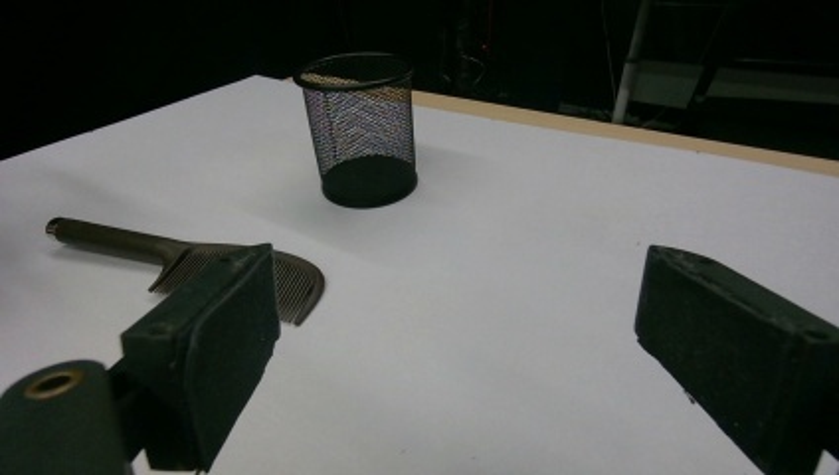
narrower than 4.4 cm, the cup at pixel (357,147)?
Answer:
No.
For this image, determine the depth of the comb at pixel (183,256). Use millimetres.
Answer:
286 mm.
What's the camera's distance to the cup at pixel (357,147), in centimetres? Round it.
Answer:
31 cm.
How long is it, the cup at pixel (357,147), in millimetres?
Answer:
126 mm.
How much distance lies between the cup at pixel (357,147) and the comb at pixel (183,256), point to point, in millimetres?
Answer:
140 mm.
